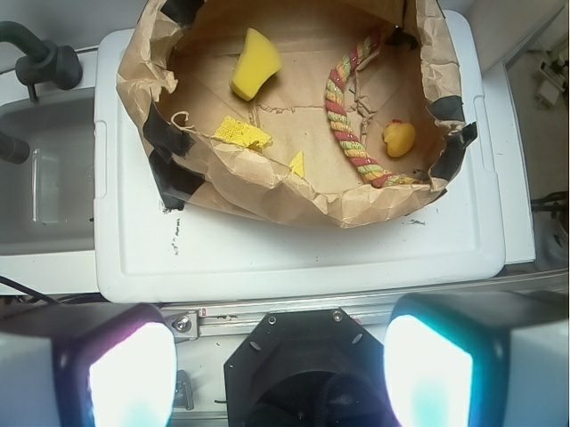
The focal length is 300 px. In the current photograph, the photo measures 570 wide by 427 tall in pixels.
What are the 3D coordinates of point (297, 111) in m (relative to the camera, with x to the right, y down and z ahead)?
(0.026, -0.104, 0.285)

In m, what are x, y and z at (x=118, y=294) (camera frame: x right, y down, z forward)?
(-0.148, 0.075, 0.280)

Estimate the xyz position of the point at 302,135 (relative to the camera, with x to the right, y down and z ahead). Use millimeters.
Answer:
(31, -80, 284)

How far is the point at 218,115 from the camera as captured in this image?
0.287 m

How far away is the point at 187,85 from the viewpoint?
0.944 ft

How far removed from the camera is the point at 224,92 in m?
0.288

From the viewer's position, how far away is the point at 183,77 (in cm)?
28.8

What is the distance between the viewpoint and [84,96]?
1.020 feet

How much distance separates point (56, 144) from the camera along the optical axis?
12.29 inches

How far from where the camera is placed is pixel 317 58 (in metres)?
0.287

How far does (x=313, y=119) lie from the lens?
0.933 ft

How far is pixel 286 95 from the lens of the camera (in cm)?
28.6
